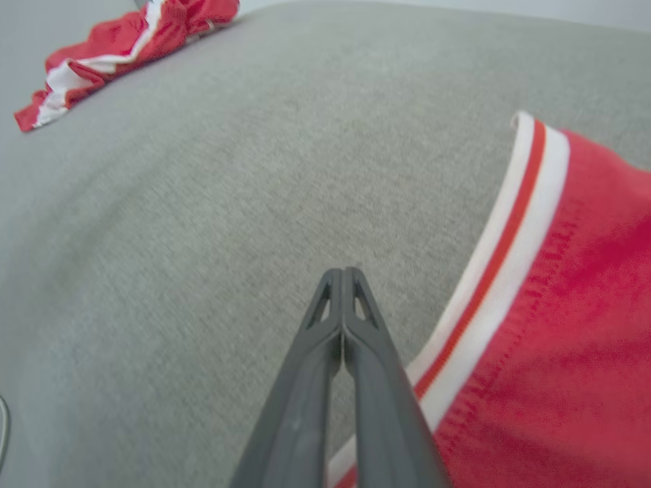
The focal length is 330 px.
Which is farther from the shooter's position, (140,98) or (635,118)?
(140,98)

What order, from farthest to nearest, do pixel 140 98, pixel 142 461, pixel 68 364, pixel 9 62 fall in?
pixel 9 62
pixel 140 98
pixel 68 364
pixel 142 461

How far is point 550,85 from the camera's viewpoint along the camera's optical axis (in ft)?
0.59

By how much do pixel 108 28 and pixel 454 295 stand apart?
48.3 centimetres

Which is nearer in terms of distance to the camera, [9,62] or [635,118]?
[635,118]

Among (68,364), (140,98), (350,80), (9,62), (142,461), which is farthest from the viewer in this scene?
(9,62)

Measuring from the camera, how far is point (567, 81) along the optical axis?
0.18 meters

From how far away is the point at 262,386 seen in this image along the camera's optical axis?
0.12 m

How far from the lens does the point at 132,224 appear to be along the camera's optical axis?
19.0 centimetres

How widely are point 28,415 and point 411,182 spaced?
7.70 inches

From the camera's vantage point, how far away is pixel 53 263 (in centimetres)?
19.7

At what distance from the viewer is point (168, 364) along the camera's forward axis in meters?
0.13

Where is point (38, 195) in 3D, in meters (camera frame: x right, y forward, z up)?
(-0.207, 0.250, 0.035)

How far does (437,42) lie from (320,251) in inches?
8.05

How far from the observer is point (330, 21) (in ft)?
1.05

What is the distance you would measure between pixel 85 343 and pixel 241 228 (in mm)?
85

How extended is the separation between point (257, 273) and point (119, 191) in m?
0.13

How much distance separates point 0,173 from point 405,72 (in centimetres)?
35.9

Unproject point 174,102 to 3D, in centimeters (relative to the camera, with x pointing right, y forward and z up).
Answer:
(-11.8, 26.7, 11.1)

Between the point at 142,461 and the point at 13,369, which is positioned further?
the point at 13,369

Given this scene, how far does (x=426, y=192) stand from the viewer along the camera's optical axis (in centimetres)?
14.6

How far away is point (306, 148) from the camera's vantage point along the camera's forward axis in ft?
0.60

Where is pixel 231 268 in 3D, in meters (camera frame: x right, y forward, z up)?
(-0.041, 0.150, -0.011)
